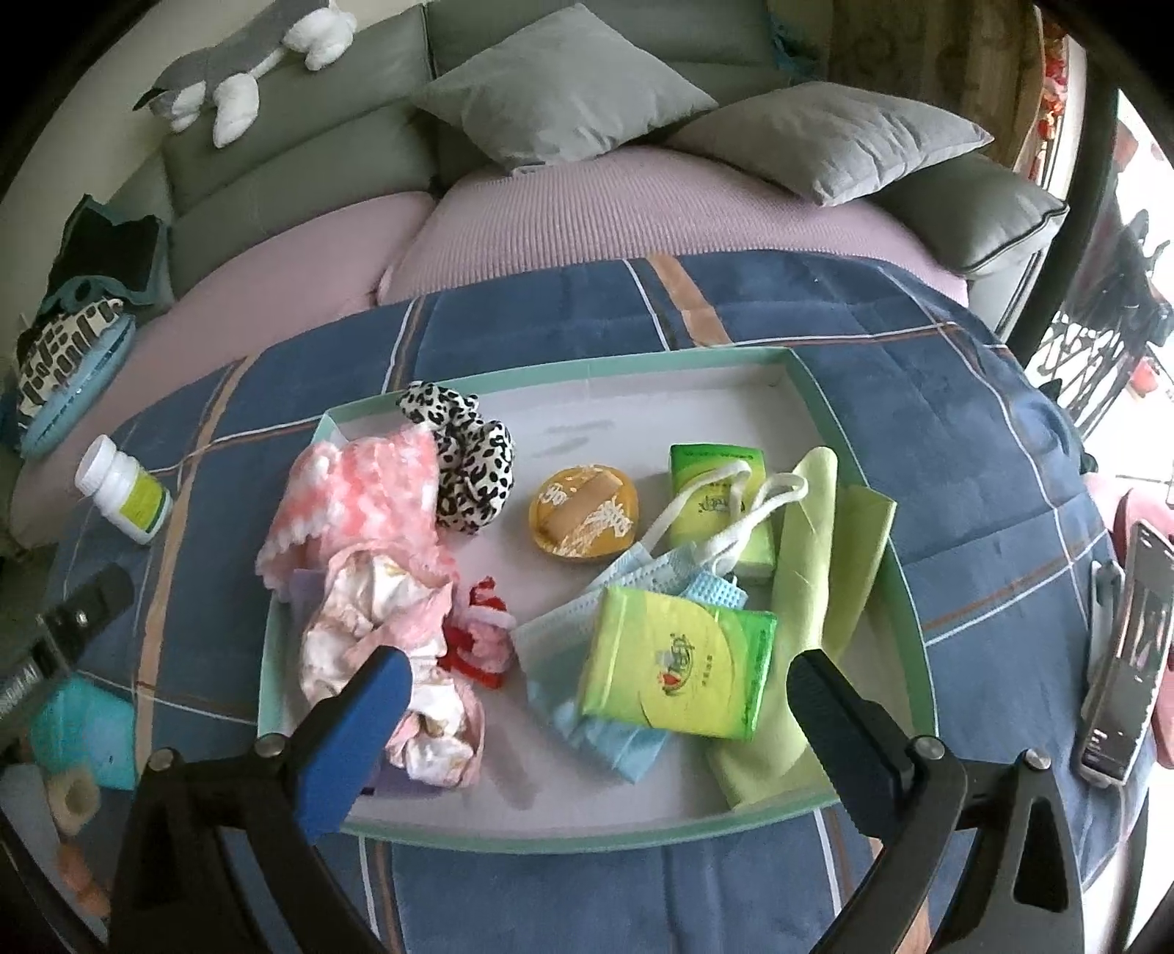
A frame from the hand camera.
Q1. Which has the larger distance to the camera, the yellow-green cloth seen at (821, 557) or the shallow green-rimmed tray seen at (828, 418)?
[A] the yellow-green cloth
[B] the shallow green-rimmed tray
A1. B

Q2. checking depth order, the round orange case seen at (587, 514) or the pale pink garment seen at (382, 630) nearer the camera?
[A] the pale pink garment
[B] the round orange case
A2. A

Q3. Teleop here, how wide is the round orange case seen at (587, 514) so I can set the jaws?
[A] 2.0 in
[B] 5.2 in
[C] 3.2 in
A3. A

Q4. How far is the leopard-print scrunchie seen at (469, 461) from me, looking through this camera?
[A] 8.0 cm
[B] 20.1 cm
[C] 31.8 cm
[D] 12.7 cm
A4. B

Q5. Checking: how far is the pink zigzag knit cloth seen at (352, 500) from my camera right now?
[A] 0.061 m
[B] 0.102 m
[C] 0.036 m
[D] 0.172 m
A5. D

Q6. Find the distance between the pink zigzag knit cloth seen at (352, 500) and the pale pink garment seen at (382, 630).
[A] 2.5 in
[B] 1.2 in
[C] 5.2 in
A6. A

